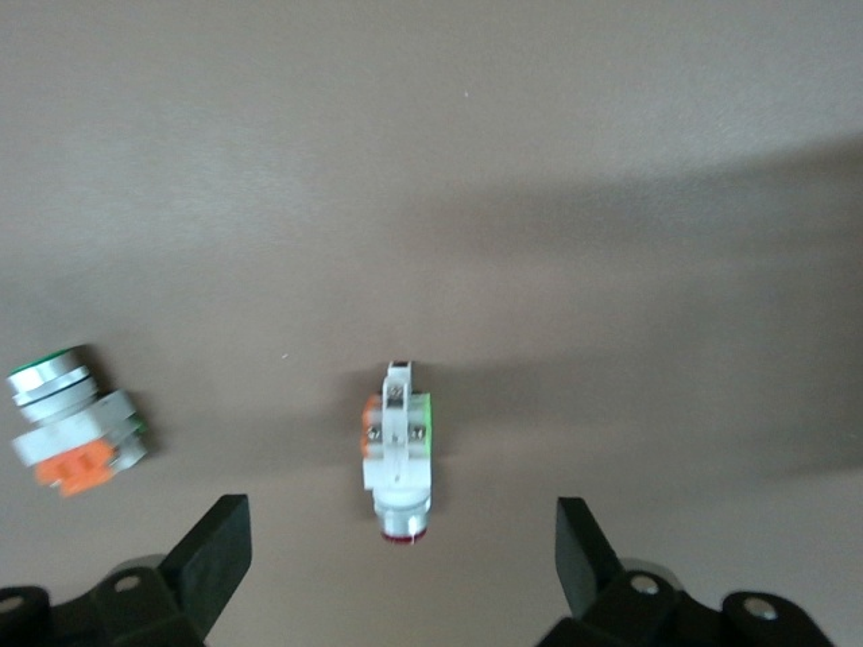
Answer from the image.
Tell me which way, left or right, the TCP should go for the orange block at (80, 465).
Left.
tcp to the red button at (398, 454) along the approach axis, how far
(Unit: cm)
6.5 centimeters.
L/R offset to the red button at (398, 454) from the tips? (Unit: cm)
0.6 centimeters left.
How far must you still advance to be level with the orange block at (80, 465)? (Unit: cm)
7.1 centimeters.
